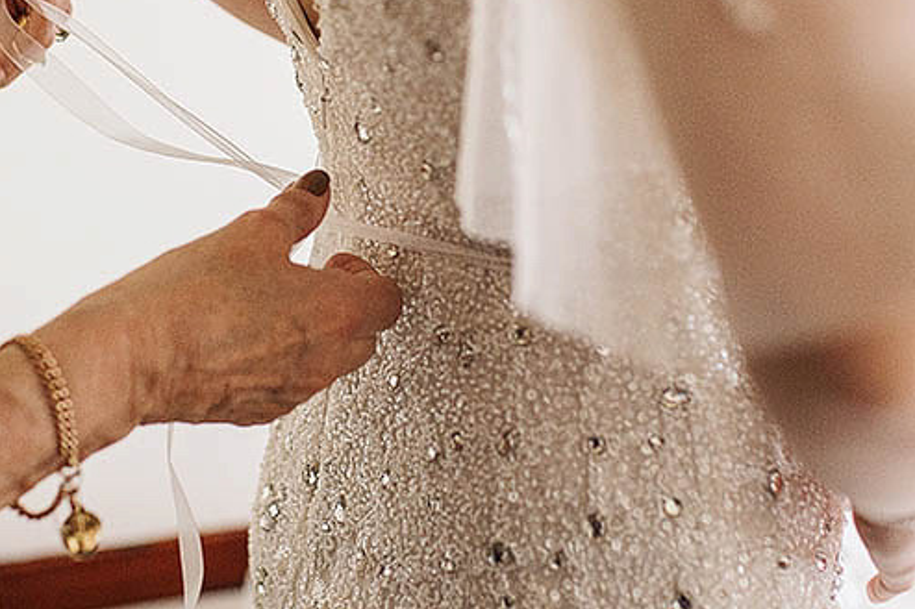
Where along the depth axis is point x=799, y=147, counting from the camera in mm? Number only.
542
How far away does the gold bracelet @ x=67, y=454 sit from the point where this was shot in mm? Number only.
690
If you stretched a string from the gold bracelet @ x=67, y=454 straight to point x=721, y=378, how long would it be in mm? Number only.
237
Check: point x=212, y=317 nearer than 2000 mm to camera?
Yes
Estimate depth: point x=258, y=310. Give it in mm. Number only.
723
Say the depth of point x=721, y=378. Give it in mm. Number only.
712
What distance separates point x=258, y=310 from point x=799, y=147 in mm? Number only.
248
